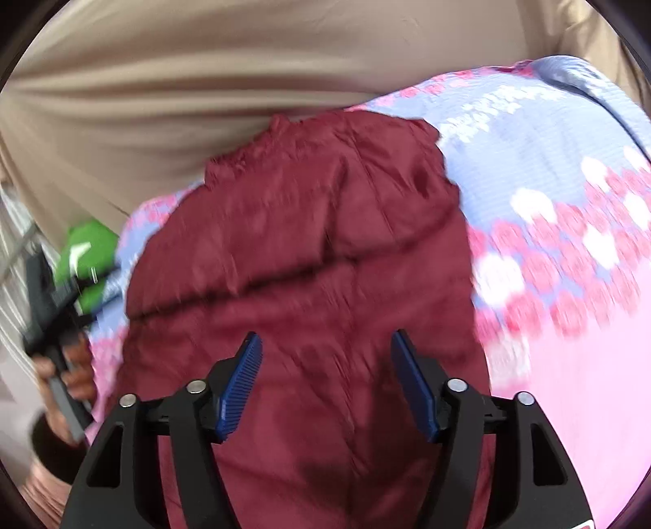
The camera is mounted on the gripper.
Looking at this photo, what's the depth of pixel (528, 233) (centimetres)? About 15.1 centimetres.
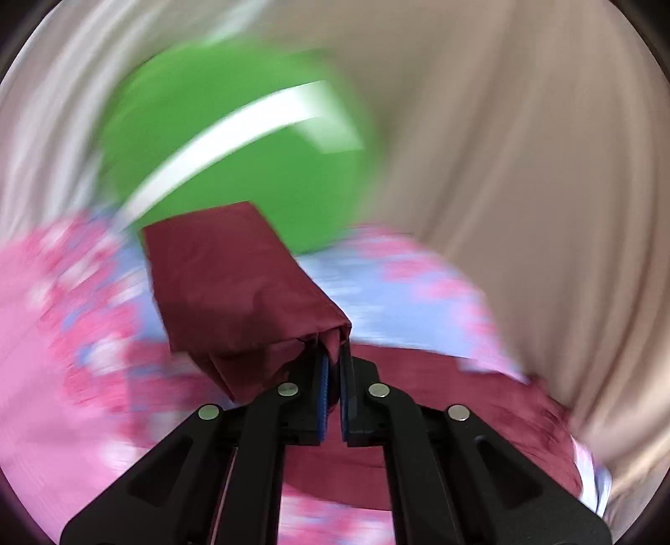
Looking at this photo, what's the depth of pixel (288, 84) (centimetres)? About 23.3 centimetres.
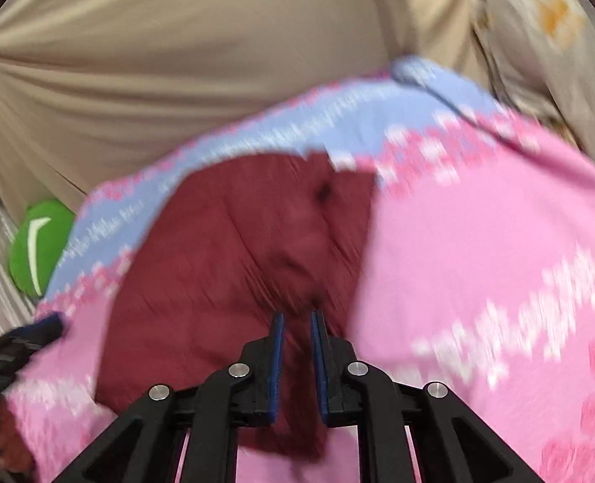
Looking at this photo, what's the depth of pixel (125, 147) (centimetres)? About 53.7 centimetres.
